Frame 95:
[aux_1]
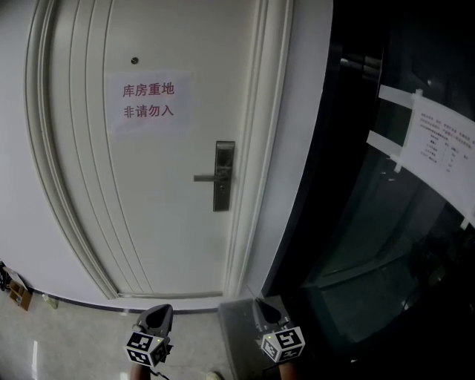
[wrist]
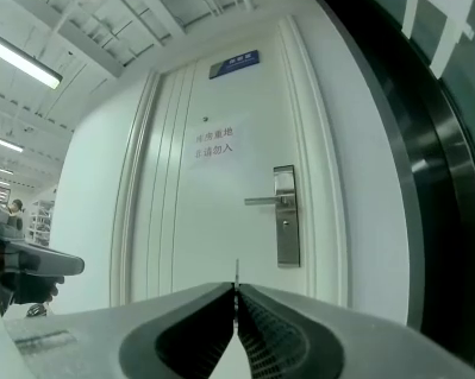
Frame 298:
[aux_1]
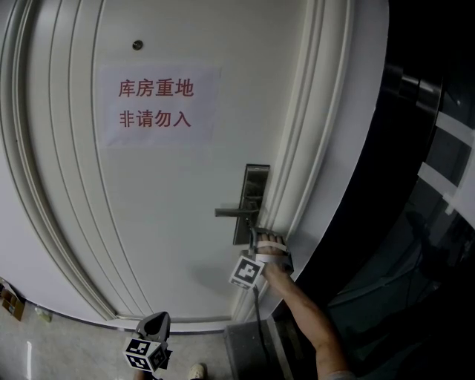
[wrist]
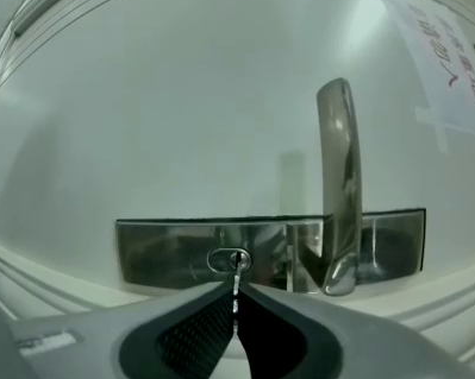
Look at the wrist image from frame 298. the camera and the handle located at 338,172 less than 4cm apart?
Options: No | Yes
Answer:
No
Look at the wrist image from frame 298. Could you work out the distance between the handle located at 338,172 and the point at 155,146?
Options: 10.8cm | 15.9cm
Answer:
15.9cm
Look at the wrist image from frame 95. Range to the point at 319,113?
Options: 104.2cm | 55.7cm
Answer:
55.7cm
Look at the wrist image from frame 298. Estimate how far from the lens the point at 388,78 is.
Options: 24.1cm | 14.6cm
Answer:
14.6cm
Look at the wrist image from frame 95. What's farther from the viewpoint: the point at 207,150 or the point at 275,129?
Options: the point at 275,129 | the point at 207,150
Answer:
the point at 207,150
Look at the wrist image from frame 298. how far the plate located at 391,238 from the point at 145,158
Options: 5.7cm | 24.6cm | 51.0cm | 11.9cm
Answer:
24.6cm
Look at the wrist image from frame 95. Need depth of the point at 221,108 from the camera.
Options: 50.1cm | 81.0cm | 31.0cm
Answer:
81.0cm
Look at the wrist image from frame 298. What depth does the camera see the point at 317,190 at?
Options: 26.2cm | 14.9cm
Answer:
14.9cm
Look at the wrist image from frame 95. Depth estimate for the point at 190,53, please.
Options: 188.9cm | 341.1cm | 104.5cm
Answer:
104.5cm
